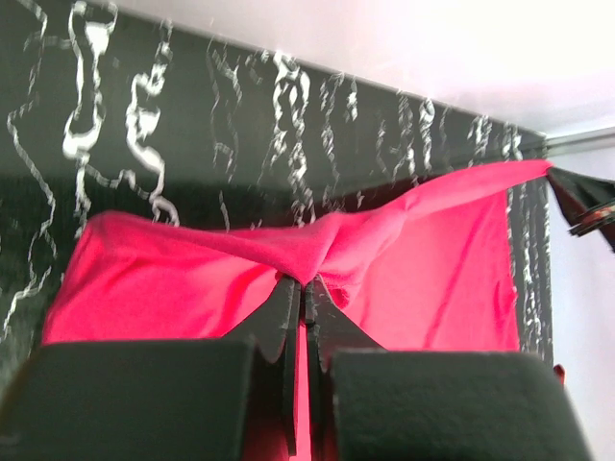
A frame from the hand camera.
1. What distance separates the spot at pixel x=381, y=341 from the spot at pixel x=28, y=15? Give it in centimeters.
41.1 centimeters
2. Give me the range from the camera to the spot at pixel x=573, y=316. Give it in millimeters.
725 millimeters
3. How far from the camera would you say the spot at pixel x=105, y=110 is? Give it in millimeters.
258 millimeters
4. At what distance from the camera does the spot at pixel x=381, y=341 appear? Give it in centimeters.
42.3 centimeters
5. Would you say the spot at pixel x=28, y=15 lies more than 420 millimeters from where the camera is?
nope
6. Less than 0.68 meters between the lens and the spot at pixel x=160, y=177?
yep
